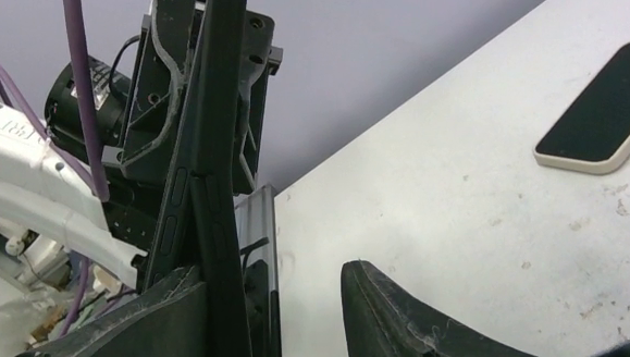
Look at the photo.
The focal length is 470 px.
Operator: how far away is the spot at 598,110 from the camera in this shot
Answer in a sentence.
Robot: The image puts the spot at 598,110 at a depth of 42.0 cm.
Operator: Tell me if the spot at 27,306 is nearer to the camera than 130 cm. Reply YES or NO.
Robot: NO
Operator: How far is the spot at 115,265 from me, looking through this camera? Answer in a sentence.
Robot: The spot at 115,265 sits 43.6 cm from the camera.
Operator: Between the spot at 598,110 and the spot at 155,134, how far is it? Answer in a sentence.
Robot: The estimated distance from the spot at 598,110 to the spot at 155,134 is 37.6 cm.
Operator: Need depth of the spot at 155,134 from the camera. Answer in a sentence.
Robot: The range from the camera to the spot at 155,134 is 22.5 cm.
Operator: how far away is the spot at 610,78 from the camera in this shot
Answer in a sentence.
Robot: Judging by eye, the spot at 610,78 is 43.9 cm from the camera.
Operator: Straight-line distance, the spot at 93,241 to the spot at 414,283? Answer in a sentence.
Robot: Going straight from the spot at 93,241 to the spot at 414,283 covers 29.8 cm.
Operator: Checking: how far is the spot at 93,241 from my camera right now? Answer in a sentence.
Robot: From where the picture was taken, the spot at 93,241 is about 42.6 cm away.
